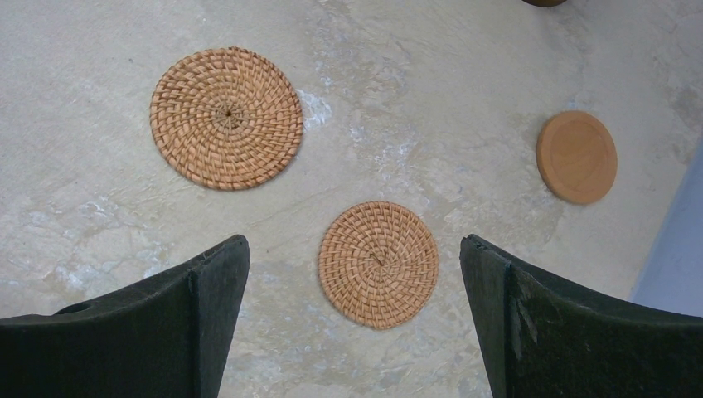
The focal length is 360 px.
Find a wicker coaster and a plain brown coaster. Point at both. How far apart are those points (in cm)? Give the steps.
Wicker coaster: at (225, 104), depth ~ 26.5 cm
Plain brown coaster: at (577, 155), depth ~ 33.8 cm
Gap in the image plane ~ 30.6 cm
Depth gap = 33.8 - 26.5 = 7.3 cm
Total distance = sqrt(gap in the image plane**2 + depth gap**2) = sqrt(30.6**2 + 7.3**2) = 31.5 cm
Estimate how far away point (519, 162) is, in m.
0.329
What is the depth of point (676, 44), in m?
0.394
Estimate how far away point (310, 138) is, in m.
0.282
